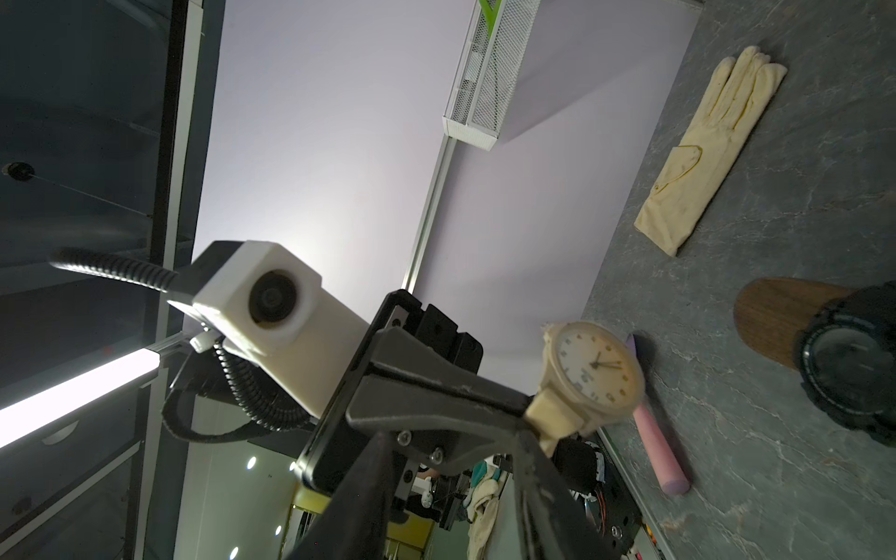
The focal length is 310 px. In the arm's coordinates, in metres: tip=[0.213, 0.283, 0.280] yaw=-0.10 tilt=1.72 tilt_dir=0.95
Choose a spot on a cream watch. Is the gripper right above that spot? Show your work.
Cream watch: pixel (593, 372)
Going straight down, the gripper lands: right of the picture
Error right in the picture ≈ 0.034 m (as if seen from straight overhead; perspective puts the point's pixel left of the landing spot)
Error up in the picture ≈ 0.004 m
Picture right, in the arm's axes = (cos(yaw), sin(yaw)) = (cos(-0.10), sin(-0.10)) = (0.995, -0.100)
Picture up, in the arm's axes = (-sin(yaw), cos(yaw)) = (0.100, 0.995)
Move = error right × picture right + error up × picture up = 0.034 × (0.995, -0.100) + 0.004 × (0.100, 0.995) = (0.034, 0.001) m
New position = tip + move = (0.213, 0.283) + (0.034, 0.001) = (0.247, 0.284) m
Length of the move = √(0.034² + 0.001²) = 0.034 m
Lined up (within 0.02 m)? 0.034 ≥ 0.02, so no
